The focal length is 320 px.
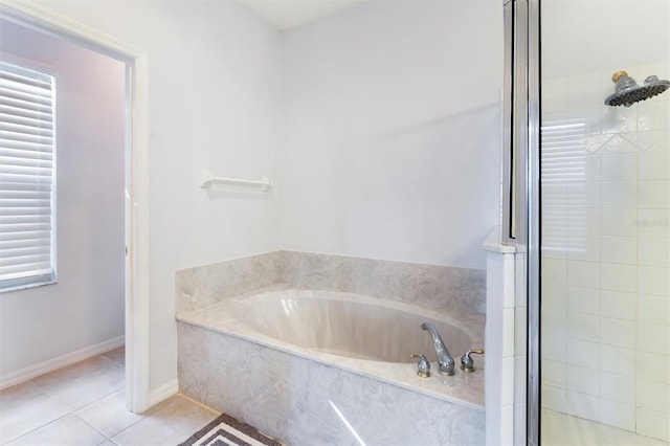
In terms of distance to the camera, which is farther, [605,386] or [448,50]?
[448,50]

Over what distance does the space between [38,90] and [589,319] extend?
341cm

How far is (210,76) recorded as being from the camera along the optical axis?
2049 millimetres

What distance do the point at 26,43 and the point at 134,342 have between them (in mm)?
1969

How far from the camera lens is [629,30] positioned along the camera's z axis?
143 centimetres

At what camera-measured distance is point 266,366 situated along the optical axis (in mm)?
1531

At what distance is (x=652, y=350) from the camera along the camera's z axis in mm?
1355

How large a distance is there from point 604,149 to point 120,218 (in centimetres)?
310

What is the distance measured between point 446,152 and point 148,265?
6.03 feet

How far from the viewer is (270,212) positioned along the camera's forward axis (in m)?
2.54

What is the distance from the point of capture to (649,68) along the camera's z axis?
137 centimetres

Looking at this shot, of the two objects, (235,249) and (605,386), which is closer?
(605,386)

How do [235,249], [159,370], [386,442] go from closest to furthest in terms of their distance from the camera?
[386,442] < [159,370] < [235,249]

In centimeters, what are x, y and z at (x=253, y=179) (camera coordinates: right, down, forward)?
(-61, -33, 240)

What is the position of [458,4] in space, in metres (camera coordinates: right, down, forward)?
(0.74, -1.31, 1.91)

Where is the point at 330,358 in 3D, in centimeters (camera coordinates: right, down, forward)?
(-2, 59, 137)

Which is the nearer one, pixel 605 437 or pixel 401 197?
pixel 605 437

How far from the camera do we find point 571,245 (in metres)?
1.49

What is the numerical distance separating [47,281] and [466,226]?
9.02 feet

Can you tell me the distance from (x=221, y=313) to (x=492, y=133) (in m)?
1.90

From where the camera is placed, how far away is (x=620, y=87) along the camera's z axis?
4.53 feet

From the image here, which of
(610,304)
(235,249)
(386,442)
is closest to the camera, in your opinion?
(386,442)

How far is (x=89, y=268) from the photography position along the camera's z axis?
231 cm
